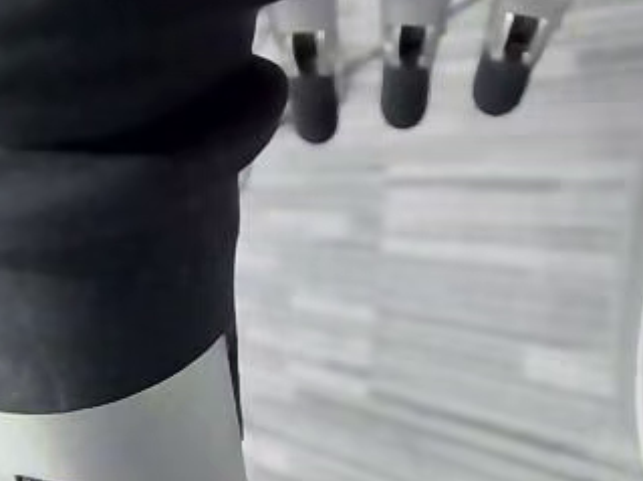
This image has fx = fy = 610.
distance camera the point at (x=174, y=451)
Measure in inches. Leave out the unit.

3.6

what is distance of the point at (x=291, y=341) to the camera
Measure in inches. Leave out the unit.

38.8

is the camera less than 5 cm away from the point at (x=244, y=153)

no

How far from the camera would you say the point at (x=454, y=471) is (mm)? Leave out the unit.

762

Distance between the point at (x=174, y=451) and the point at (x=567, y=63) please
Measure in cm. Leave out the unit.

67.5

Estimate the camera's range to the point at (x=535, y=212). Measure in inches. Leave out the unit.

26.9

